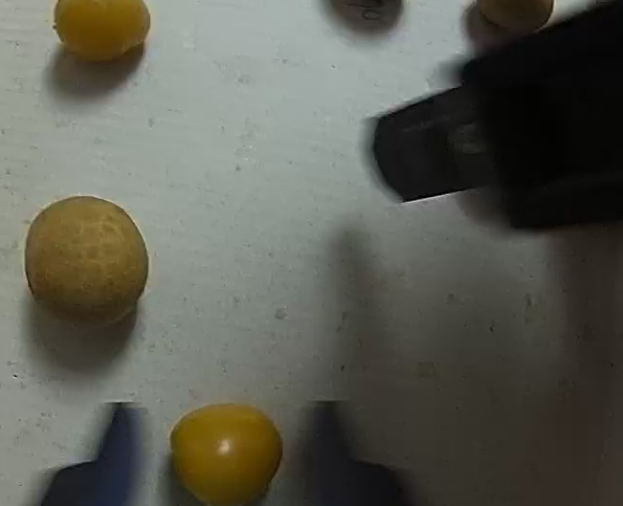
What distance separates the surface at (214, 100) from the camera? Looks like 14.3 cm.
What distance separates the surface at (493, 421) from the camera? Looks like 13.8 cm.
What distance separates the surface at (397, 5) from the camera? Looks like 16.0 cm.
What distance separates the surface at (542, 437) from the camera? Looks like 14.0 cm.
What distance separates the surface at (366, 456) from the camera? Looks like 13.1 cm.
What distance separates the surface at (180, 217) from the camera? Looks like 13.5 cm.
